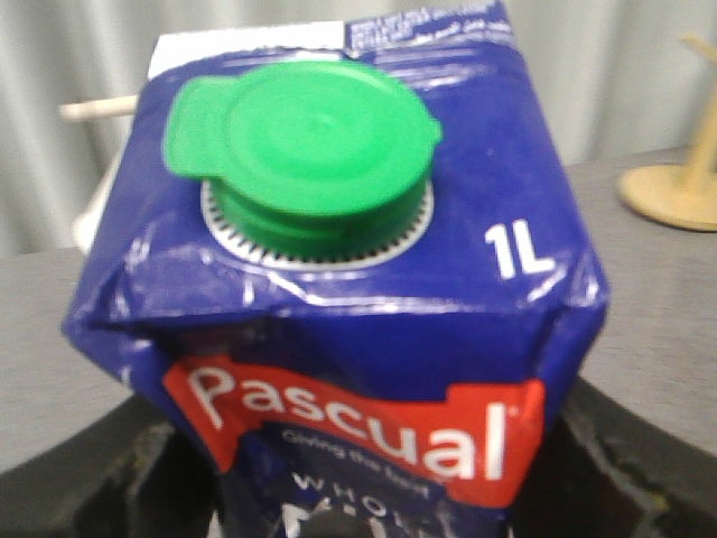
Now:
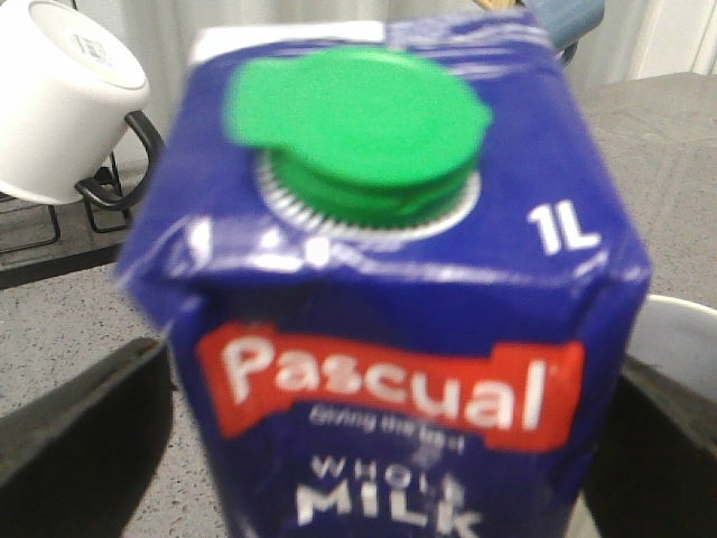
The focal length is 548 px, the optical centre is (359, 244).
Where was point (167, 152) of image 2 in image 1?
moved
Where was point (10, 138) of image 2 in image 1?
hidden
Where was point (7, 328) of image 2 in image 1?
hidden
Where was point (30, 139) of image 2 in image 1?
hidden
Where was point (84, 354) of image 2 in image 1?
hidden
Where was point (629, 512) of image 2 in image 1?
out of view
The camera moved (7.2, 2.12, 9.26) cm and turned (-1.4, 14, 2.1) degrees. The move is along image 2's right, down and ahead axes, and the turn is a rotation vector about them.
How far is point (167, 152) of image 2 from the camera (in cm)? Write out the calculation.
Match in image 1: it moved, so can't triangulate
Depth by eye: about 7.7 cm
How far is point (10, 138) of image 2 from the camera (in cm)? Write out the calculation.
Match in image 1: hidden, so can't triangulate
Depth by eye: about 30.1 cm
